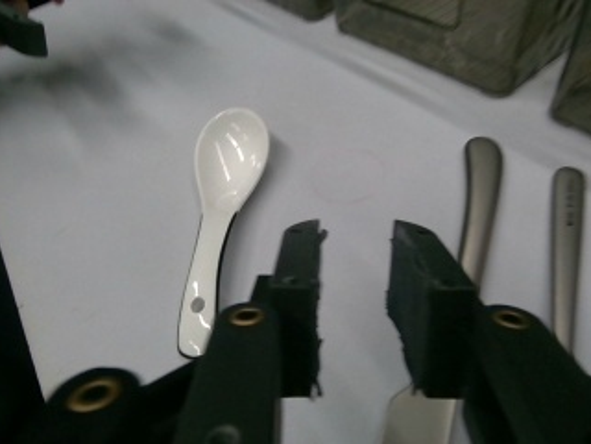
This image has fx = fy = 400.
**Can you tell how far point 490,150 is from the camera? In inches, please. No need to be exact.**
About 8in.

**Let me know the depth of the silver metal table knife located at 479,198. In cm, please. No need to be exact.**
About 18cm.

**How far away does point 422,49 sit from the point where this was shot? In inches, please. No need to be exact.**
About 10in.

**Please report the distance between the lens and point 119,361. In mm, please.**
About 171mm.

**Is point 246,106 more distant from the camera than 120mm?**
Yes.

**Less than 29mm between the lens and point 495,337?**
No.

